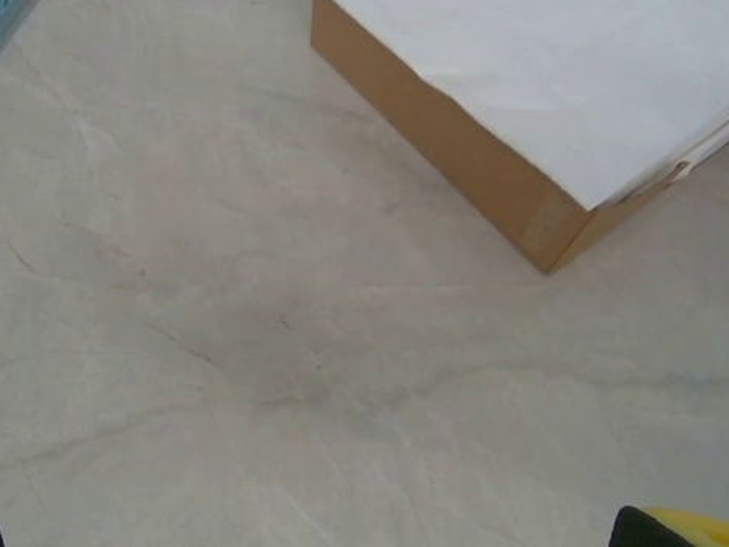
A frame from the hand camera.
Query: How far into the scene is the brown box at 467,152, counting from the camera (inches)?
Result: 12.6in
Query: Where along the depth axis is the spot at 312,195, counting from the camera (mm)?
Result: 335mm
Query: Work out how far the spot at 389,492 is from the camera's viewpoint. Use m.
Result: 0.264m
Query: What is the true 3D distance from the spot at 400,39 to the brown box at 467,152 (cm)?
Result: 6.4cm
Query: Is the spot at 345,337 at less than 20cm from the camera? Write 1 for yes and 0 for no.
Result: 0
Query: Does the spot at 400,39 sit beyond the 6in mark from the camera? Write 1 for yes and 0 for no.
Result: 1
